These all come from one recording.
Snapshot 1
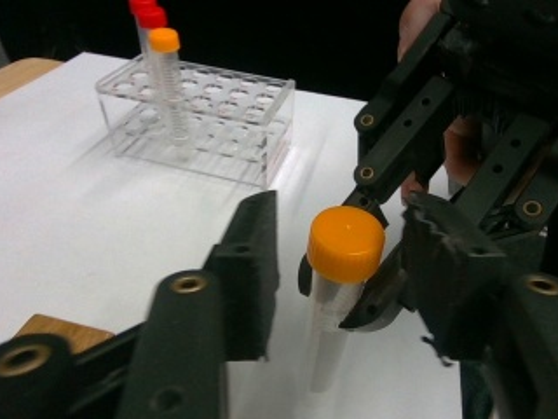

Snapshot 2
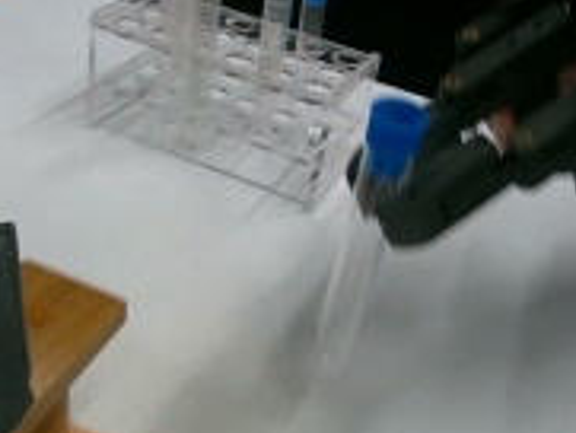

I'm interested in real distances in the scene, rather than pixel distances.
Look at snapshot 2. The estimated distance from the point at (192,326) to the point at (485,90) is 16.3 cm.
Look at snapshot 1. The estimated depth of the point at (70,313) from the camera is 25.2 cm.
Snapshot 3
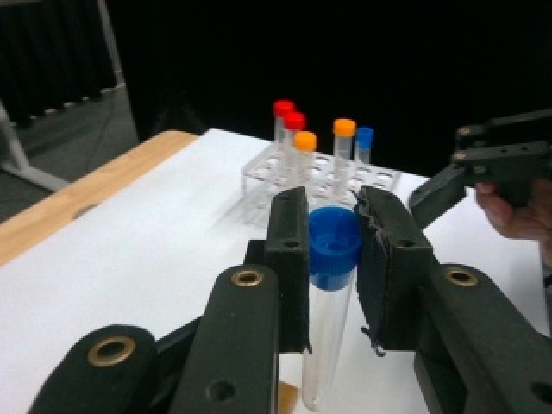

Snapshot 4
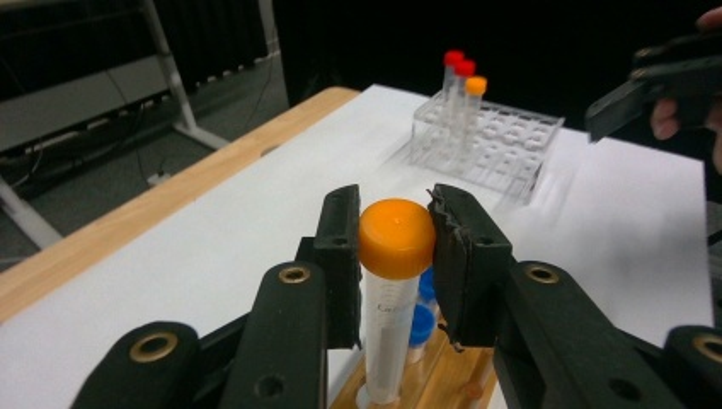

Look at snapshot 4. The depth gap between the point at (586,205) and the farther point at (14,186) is 109.2 cm.
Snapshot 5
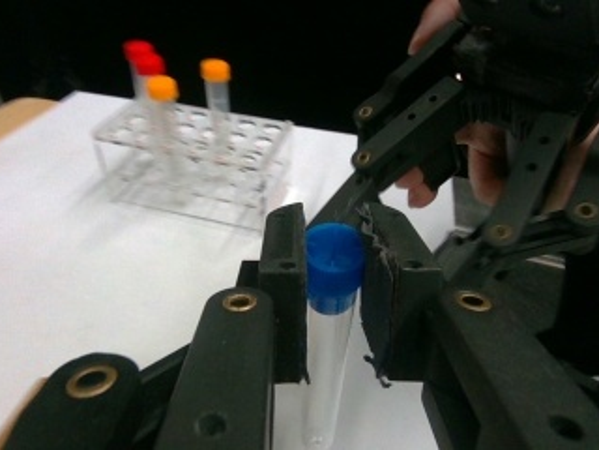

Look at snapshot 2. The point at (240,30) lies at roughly 42.7 cm from the camera.
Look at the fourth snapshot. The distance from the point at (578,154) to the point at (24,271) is 66.7 cm.
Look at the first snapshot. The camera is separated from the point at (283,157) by 37.4 cm.
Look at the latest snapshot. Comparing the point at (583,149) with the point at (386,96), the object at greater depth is the point at (386,96).
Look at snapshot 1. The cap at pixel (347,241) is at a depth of 10.2 cm.
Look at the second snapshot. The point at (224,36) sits 40.8 cm from the camera.
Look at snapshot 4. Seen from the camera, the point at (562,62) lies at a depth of 94.5 cm.
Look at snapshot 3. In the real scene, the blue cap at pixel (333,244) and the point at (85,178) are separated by 55.2 cm, point to point.
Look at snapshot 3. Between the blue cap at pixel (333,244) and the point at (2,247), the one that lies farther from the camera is the point at (2,247).
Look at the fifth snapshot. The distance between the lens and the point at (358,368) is 26.6 cm.
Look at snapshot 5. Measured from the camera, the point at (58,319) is 28.1 cm away.
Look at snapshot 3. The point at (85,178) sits 55.7 cm from the camera.
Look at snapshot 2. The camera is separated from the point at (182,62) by 40.2 cm.
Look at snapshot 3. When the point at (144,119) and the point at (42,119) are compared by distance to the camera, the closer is the point at (144,119).
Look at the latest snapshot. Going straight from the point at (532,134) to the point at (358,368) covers 18.5 cm.
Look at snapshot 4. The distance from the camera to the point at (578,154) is 49.2 cm.
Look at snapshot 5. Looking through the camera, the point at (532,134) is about 13.3 cm away.
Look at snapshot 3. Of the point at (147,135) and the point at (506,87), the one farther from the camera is the point at (147,135).
